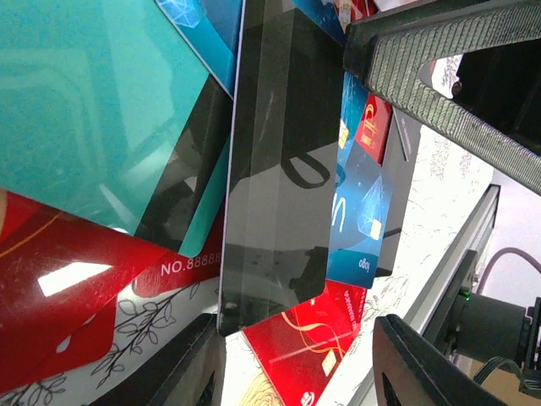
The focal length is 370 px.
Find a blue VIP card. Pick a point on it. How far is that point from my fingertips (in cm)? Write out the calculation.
Where the fingertips would meet: at (300, 334), depth ~ 9.5 cm
Blue VIP card: at (362, 196), depth ~ 15.2 cm
Forward = object depth - fingertip depth = 15.2 - 9.5 = 5.7 cm
Right of the fingertips ~ 2.7 cm
Down from the fingertips ~ -3.7 cm
Straight-line distance = sqrt(forward**2 + right**2 + down**2) = sqrt(5.7**2 + 2.7**2 + (-3.7)**2) = 7.3 cm
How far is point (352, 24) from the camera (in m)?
0.117
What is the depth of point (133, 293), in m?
0.077
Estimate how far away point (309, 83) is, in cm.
10.9
